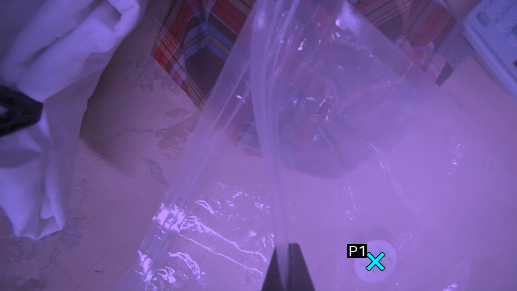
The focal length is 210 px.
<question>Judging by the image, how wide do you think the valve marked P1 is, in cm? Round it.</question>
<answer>6 centimetres.</answer>
